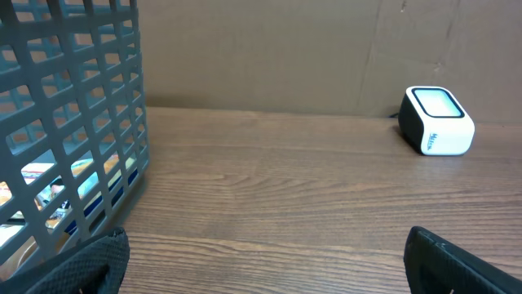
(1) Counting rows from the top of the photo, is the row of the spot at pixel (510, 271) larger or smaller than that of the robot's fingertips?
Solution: larger
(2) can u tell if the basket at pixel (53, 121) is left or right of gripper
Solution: left
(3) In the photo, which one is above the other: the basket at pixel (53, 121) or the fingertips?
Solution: the basket at pixel (53, 121)
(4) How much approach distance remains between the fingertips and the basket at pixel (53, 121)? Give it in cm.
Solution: 9.6 cm
